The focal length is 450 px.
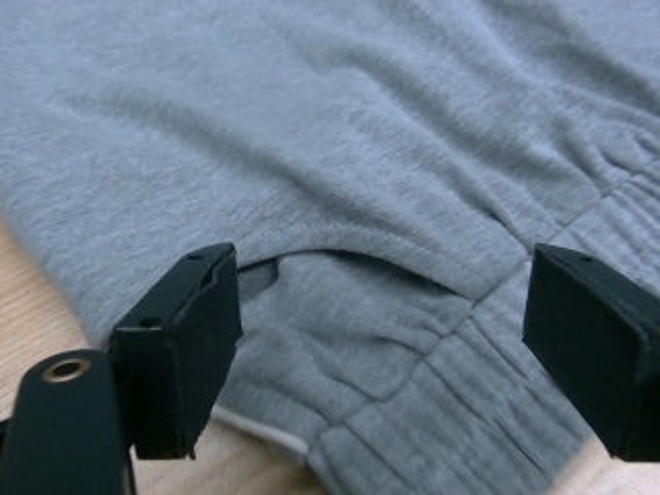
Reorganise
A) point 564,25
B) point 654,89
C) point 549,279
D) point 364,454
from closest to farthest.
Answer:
1. point 549,279
2. point 364,454
3. point 654,89
4. point 564,25

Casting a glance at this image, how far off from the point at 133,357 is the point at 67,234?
0.075 metres

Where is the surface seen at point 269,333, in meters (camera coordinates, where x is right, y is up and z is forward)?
(-0.015, -0.020, 0.107)

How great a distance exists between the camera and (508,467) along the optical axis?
10.8 cm

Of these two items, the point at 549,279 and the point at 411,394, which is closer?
the point at 549,279

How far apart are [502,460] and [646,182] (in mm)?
109

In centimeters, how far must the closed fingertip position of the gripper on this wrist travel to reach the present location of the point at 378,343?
2.0

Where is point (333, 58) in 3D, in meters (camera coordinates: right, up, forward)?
(0.001, 0.079, 0.187)

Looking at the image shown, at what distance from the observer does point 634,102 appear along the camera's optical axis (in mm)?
172

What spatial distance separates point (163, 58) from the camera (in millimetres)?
184

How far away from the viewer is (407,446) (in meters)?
0.109

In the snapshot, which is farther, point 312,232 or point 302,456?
point 312,232

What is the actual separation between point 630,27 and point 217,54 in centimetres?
18.4

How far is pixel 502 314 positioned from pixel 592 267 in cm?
3.9

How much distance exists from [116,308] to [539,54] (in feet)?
0.623

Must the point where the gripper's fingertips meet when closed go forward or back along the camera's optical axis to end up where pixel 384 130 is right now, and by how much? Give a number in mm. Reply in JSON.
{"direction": "forward", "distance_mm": 46}

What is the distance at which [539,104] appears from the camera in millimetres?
168

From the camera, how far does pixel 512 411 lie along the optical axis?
0.370ft

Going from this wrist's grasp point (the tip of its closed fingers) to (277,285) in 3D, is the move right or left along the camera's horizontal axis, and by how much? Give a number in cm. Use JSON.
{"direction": "left", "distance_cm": 2.6}

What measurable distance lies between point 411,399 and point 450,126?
0.330ft

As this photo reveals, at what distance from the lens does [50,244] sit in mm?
120

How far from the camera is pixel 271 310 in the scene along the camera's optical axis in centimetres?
12.2

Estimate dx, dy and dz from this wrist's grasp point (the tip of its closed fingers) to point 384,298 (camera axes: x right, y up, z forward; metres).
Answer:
(0.004, -0.007, 0.016)

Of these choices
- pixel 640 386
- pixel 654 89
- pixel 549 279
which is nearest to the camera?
pixel 640 386

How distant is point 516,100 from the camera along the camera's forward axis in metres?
0.169

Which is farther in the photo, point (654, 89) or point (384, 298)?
point (654, 89)

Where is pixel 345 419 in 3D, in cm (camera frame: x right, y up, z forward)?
(0.4, -4.3, 11.2)
